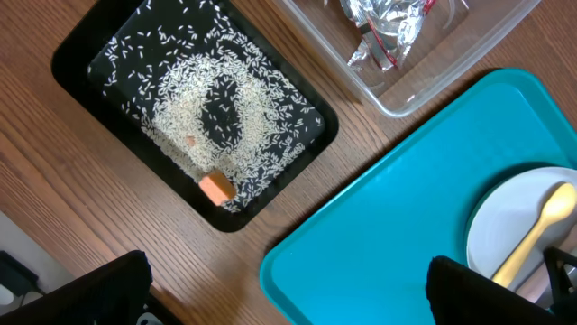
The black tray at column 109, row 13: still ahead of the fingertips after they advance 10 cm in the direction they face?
yes
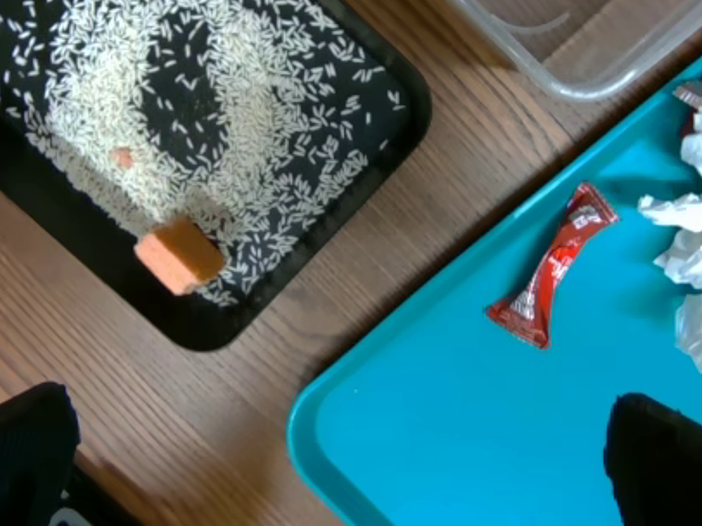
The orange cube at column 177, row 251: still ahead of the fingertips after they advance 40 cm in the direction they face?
no
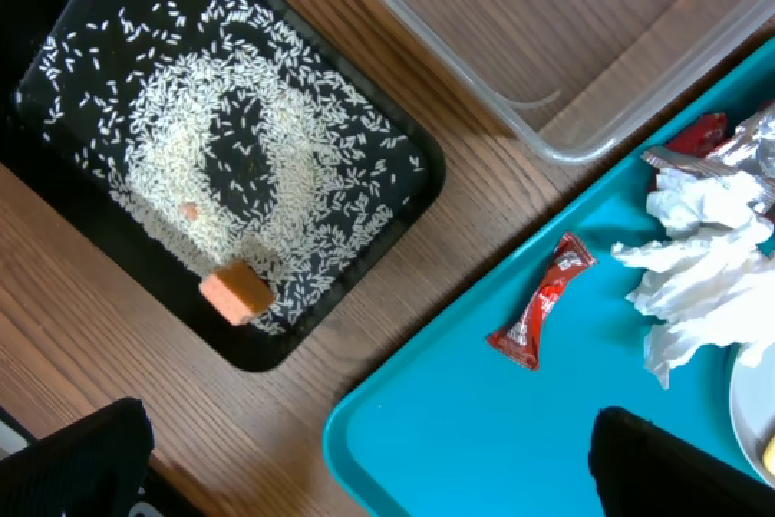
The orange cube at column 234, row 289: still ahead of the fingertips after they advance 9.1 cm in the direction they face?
yes
